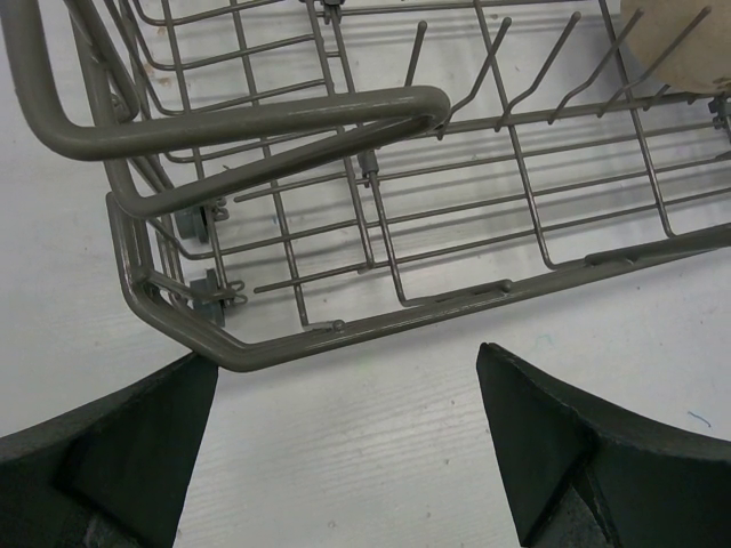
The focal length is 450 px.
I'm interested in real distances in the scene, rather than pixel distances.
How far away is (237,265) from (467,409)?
0.612 feet

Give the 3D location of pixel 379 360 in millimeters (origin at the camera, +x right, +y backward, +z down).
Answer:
(5, -303, 56)

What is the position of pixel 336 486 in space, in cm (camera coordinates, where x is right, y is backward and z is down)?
(-2.4, -28.7, 13.6)

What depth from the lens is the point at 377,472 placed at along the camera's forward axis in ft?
0.964

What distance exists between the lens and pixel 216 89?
300 mm

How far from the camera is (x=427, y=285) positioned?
317mm

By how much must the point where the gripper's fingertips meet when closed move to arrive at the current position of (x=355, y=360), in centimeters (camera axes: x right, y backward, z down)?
(-0.3, -15.2, 3.1)

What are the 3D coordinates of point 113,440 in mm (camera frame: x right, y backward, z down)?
(-51, -86, 32)

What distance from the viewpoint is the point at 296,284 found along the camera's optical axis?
296mm

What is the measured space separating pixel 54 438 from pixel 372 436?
0.786 ft

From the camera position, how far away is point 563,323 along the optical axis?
13.28 inches

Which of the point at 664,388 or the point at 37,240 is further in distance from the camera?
the point at 664,388

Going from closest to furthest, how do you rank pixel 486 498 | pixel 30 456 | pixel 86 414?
pixel 30 456
pixel 86 414
pixel 486 498

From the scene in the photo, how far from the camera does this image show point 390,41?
1.079 ft

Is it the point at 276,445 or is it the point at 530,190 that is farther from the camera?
the point at 530,190

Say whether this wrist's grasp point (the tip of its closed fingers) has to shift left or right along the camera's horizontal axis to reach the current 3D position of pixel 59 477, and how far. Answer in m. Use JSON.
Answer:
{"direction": "left", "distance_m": 0.042}

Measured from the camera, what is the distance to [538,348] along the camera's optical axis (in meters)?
0.330

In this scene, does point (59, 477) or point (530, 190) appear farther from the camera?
point (530, 190)

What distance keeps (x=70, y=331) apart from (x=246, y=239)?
118 mm

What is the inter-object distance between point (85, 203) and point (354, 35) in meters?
0.217

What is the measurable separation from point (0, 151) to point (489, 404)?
316 mm

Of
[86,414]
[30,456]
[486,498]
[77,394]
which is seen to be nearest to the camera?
[30,456]

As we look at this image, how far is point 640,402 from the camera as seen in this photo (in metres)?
0.343

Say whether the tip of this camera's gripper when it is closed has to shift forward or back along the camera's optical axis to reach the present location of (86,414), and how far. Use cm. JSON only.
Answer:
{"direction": "back", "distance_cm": 5.9}

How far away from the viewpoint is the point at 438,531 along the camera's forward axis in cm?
29.7

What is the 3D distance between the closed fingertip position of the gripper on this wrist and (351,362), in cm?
15.4

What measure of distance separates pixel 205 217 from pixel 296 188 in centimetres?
6.3
